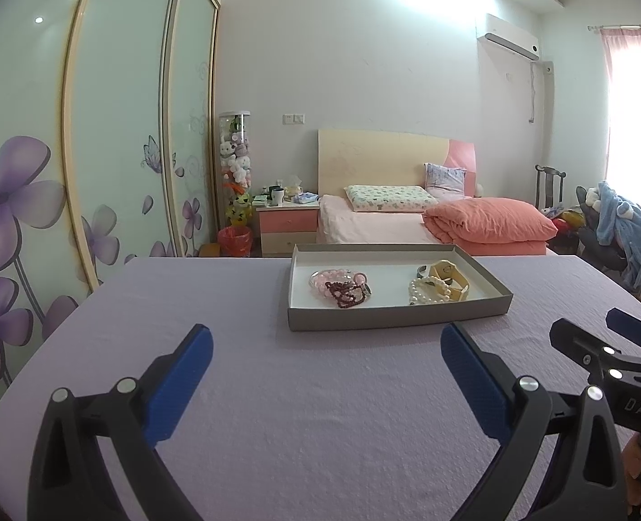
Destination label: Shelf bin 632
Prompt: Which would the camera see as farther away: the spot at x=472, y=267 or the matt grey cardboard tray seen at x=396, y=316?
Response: The spot at x=472, y=267.

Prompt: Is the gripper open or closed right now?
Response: The gripper is open.

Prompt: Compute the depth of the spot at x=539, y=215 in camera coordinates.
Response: 1193 mm.

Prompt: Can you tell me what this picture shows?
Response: Black gripper jaws with blue pads reach over a lavender-covered surface holding a shallow tray of bracelets and hair ties, in a bedroom with a pink bed behind.

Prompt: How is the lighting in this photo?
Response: Bright, with an overexposed window

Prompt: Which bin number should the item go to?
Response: Bin 632

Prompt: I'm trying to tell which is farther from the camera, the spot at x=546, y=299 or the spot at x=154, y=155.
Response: The spot at x=154, y=155.

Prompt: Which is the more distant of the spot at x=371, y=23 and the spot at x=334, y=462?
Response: The spot at x=371, y=23.

